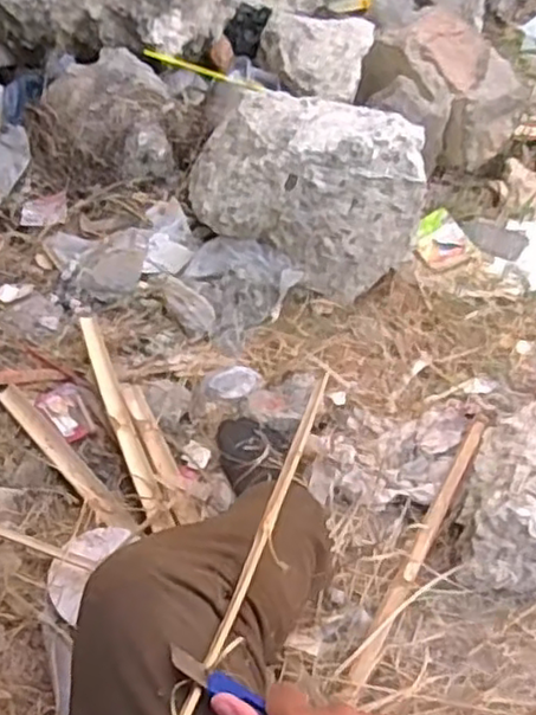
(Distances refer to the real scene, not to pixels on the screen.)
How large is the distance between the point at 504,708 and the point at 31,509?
0.58 meters

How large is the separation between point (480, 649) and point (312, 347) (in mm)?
477

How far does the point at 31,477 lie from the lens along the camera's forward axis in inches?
37.85

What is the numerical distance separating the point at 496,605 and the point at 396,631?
13.0cm

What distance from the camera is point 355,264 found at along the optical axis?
3.928 feet

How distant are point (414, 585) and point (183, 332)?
0.49 meters

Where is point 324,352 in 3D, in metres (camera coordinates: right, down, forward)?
(0.080, -0.004, 1.158)

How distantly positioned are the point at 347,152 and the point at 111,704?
851 millimetres

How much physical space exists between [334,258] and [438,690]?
616 mm

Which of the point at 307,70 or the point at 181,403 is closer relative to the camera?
the point at 181,403

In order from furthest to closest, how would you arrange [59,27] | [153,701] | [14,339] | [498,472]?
[59,27], [14,339], [498,472], [153,701]

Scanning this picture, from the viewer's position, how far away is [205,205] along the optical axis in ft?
3.98

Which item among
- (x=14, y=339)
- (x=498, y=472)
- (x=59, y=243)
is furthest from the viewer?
(x=59, y=243)

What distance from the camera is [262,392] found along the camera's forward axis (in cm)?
110.5

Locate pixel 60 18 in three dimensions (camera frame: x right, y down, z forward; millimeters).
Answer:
(-344, -549, 1358)

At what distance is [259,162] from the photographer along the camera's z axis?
114.9cm

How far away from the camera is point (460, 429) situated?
107.5 cm

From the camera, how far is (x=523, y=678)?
85.2cm

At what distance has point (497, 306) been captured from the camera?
4.090 feet

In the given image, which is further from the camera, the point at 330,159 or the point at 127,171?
the point at 127,171

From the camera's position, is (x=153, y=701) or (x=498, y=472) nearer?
(x=153, y=701)

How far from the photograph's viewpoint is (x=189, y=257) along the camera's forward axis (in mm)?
1237

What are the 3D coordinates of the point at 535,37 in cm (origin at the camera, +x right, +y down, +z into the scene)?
(51.0, -60.8, 170.8)
